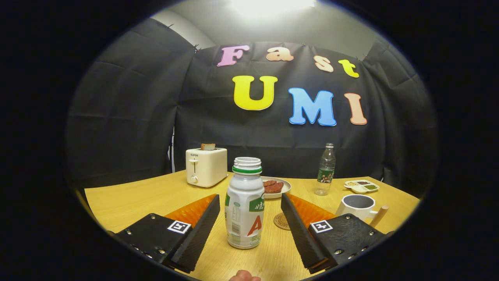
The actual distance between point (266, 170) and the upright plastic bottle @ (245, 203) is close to 701mm.
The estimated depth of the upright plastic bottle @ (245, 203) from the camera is 130mm.
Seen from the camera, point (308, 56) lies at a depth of 807mm.
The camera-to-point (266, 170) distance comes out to 816mm.
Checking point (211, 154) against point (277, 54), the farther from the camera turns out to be point (277, 54).
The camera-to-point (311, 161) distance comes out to 788mm.
